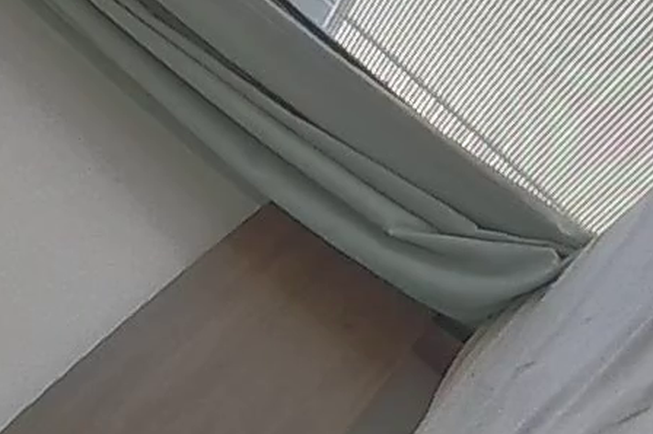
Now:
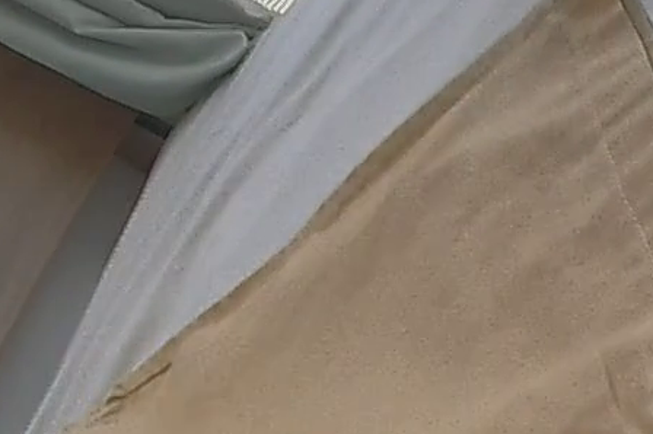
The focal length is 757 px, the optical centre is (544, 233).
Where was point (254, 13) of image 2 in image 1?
[565, 230]
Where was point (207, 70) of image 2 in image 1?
[514, 285]
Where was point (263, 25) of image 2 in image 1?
[576, 246]
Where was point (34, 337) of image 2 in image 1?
out of view
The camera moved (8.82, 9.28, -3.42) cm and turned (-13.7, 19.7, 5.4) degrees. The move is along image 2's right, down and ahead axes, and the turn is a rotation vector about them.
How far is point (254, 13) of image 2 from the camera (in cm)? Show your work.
Match in image 1: (565, 230)
Lens distortion: too large to triangulate
Estimated depth ≈ 122.3 cm
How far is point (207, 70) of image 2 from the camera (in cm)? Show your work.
Match in image 1: (514, 285)
Lens distortion: too large to triangulate
Estimated depth ≈ 119.4 cm
